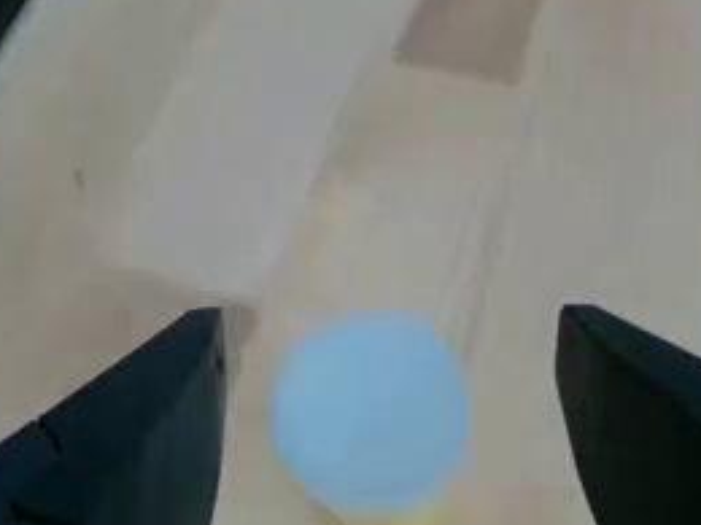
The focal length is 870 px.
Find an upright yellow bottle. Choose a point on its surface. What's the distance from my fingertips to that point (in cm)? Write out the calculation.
Where the fingertips would meet: at (408, 341), depth ≈ 10.9 cm
Upright yellow bottle: at (370, 426), depth ≈ 11.3 cm
Ahead = object depth - fingertip depth = 11.3 - 10.9 = 0.4 cm
Right of the fingertips ≈ -0.4 cm
Down from the fingertips ≈ 1.2 cm
Total distance = √(ahead² + right² + down²) = √(0.4² + (-0.4)² + 1.2²) = 1.3 cm
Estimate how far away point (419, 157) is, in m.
0.20
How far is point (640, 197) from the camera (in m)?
0.19
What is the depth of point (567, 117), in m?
0.20
